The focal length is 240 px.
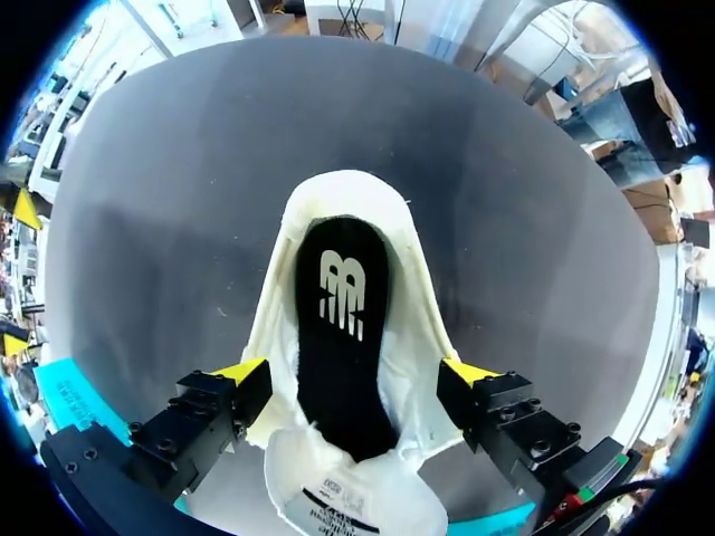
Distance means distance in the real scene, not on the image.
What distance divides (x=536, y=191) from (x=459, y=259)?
0.136m

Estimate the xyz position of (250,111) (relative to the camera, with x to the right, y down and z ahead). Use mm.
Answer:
(-111, -172, 189)

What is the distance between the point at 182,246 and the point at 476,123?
1.091 feet

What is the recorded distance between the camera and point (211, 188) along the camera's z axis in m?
0.190

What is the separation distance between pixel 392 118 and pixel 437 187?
0.266 feet

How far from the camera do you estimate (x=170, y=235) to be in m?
0.189

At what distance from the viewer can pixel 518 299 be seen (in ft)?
0.639

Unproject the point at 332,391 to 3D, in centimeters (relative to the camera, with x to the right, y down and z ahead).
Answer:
(-1.9, 9.4, 17.2)

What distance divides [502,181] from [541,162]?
0.276 feet

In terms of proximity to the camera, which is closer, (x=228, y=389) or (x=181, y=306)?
(x=228, y=389)

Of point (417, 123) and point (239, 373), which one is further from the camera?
point (417, 123)

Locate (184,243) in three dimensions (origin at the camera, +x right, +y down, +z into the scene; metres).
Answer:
(-0.170, -0.029, 0.190)

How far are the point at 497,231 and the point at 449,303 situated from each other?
0.085 m

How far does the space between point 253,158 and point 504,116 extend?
285mm

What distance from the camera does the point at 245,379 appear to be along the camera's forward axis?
8.1cm

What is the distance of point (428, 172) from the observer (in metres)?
0.192

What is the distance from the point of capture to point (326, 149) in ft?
0.626

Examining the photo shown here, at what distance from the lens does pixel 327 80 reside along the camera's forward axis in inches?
7.46

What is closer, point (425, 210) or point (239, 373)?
point (239, 373)

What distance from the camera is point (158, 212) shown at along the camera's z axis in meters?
0.189

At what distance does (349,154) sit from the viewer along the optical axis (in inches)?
7.53
